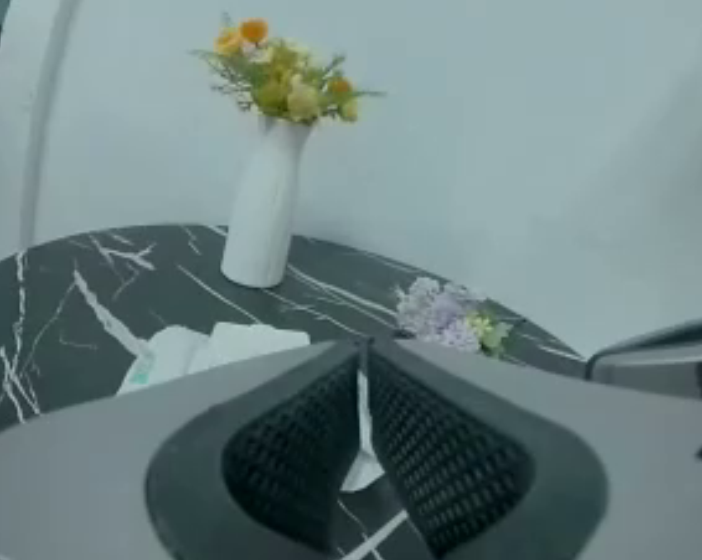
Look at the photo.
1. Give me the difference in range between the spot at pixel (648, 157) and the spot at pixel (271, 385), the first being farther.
My estimate is 36.2 cm.
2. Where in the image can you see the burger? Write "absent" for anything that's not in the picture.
absent
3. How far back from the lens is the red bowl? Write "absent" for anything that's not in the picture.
absent
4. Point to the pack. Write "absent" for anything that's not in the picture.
(172, 353)
